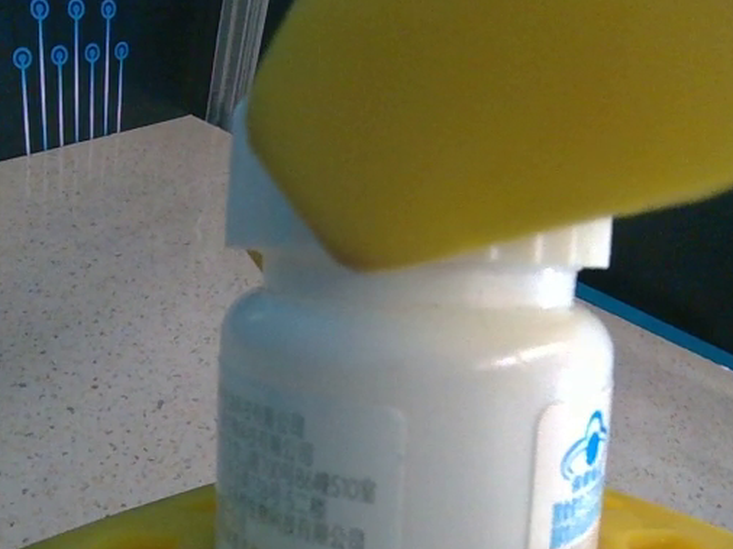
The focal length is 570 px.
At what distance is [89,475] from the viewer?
0.938 feet

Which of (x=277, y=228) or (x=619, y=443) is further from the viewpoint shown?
(x=619, y=443)

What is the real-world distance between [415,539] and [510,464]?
0.01 m

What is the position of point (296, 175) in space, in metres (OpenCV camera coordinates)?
(-0.006, -0.009, 0.053)

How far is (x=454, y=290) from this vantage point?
0.178ft

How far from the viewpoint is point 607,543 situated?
0.07 meters

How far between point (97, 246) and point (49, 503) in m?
0.23

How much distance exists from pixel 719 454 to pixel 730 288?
238 mm

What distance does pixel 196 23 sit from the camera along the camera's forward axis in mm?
669

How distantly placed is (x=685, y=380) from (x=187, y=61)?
0.65m

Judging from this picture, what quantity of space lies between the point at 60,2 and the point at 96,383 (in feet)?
1.17

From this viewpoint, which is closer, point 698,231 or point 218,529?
point 218,529

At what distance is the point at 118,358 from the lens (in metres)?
0.36

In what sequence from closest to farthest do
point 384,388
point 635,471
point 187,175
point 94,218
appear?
1. point 384,388
2. point 635,471
3. point 94,218
4. point 187,175

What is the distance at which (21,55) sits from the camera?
0.49 meters

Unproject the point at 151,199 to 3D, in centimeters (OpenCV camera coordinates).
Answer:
(-19.8, -6.9, 53.1)

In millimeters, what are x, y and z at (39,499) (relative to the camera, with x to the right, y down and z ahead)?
(-157, 108, 269)

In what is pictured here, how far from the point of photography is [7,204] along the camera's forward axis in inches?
18.06

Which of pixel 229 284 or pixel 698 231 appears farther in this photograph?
pixel 698 231

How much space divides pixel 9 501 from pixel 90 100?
43.3 cm

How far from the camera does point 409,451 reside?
51 mm

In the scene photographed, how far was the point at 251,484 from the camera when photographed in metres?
0.06

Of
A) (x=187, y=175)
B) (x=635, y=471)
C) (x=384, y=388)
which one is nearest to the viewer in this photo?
(x=384, y=388)
